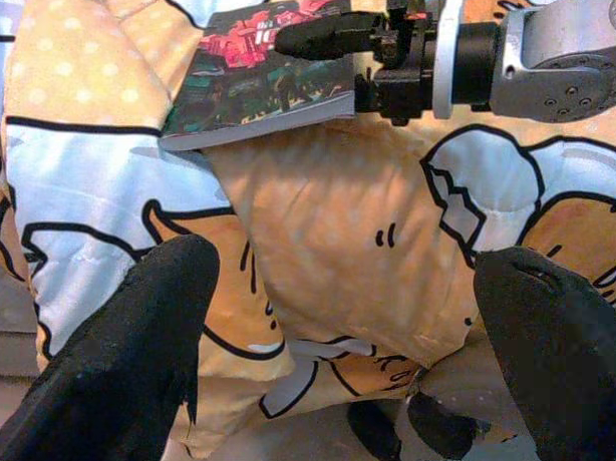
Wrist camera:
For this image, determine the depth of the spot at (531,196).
~339 mm.

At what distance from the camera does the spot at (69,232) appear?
~281 mm.

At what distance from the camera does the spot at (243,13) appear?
~363 mm.

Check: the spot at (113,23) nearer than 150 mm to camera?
No.

